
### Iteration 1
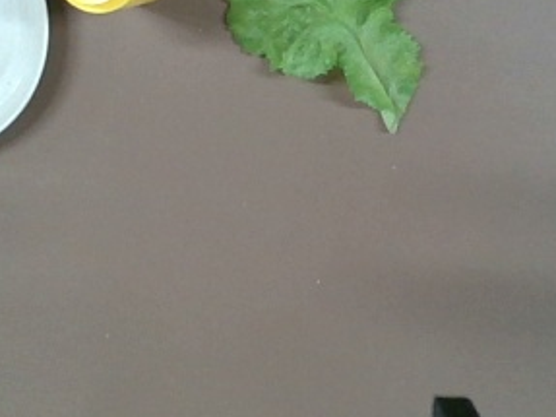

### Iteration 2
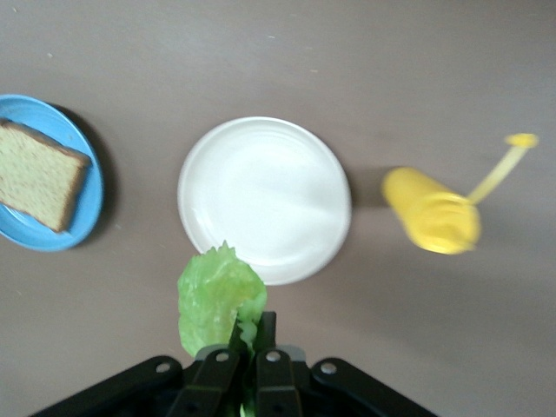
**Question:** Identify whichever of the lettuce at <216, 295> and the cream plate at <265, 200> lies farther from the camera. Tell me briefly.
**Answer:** the cream plate

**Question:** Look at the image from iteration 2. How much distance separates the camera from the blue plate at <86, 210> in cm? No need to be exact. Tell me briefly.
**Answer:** It's roughly 43 centimetres from the lens.

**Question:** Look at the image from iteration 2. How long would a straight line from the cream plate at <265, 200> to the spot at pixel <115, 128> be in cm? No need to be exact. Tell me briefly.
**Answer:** That's roughly 21 centimetres.

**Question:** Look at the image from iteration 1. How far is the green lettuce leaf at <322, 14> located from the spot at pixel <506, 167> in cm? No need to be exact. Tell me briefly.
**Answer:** They're about 18 centimetres apart.

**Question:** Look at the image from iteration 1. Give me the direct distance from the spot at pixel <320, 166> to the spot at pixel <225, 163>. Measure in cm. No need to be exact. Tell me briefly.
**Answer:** Close to 7 centimetres.

